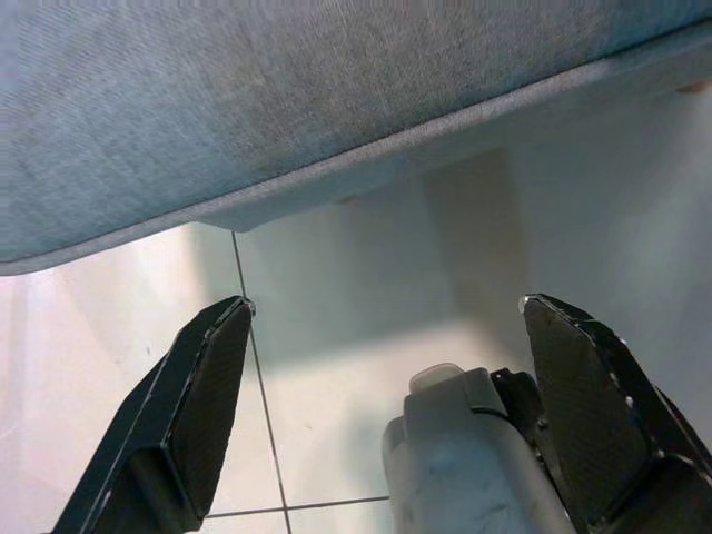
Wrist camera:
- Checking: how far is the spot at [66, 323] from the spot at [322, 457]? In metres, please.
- Looks like 0.378 metres.
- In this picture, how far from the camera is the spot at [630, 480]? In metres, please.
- Roughly 0.071 metres.
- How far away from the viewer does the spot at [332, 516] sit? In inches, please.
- The spot at [332, 516] sits about 19.2 inches away.
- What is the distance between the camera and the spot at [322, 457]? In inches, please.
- Its depth is about 19.3 inches.
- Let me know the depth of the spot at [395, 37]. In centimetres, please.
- Close to 14.4 centimetres.
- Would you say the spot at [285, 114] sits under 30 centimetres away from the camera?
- yes
